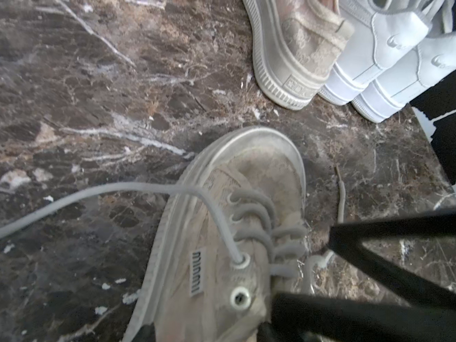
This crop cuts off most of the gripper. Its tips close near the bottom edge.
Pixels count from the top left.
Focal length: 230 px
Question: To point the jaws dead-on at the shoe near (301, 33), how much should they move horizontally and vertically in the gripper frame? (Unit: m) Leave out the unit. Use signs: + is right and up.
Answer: [0.098, 0.122]

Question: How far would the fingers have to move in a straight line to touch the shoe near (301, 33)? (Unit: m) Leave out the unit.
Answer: 0.264

